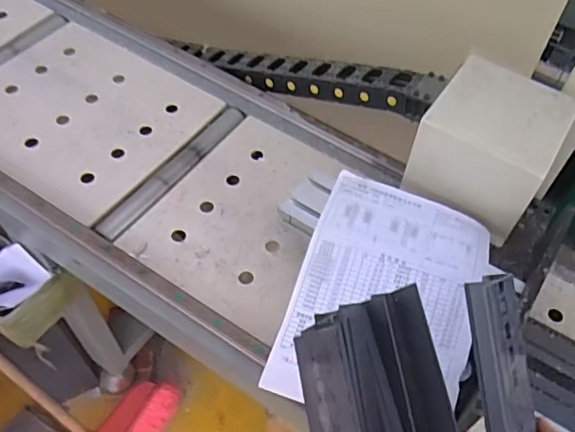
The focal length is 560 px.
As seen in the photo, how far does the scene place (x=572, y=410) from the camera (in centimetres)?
61.1

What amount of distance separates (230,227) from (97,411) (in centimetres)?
82.7

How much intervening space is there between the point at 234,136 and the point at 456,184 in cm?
35.3

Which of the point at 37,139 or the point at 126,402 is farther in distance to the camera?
the point at 126,402

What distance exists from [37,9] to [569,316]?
1.007 metres

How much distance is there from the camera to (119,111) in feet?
2.952

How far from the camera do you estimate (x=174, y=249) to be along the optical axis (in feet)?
2.499

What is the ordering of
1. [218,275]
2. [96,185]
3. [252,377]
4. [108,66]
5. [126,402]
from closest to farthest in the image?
1. [252,377]
2. [218,275]
3. [96,185]
4. [108,66]
5. [126,402]

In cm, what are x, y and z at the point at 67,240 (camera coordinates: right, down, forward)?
(-29.7, 3.3, 77.1)

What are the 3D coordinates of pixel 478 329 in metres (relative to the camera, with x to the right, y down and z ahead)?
(0.117, 0.070, 0.336)

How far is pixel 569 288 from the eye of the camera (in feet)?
2.431

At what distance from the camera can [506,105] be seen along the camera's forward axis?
2.247 feet

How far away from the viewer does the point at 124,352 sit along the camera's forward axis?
128.4 cm

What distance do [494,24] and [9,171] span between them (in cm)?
95.7

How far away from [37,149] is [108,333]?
1.738ft

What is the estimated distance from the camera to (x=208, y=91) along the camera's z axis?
929 mm

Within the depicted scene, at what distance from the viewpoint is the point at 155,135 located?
0.876 meters

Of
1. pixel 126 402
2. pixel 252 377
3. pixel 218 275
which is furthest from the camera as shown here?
pixel 126 402

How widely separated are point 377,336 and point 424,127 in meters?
0.327

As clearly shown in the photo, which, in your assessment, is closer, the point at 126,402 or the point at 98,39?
the point at 98,39

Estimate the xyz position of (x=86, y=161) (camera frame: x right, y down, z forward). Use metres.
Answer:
(-0.297, -0.081, 0.843)

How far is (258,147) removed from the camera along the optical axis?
2.817 feet

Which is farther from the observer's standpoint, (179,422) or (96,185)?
(179,422)
